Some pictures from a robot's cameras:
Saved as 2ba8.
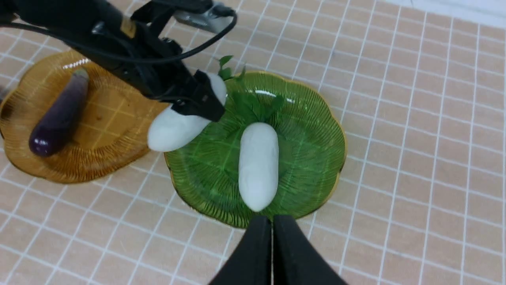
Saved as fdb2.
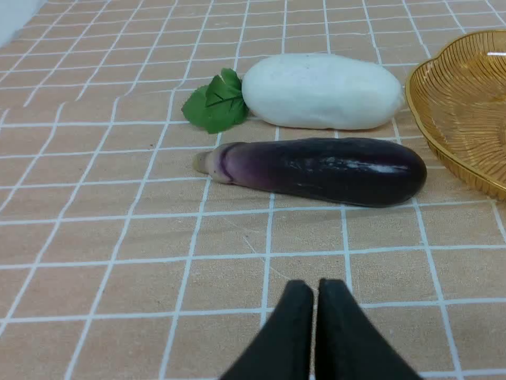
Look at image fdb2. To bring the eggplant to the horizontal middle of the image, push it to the left.
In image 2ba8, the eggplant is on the left.
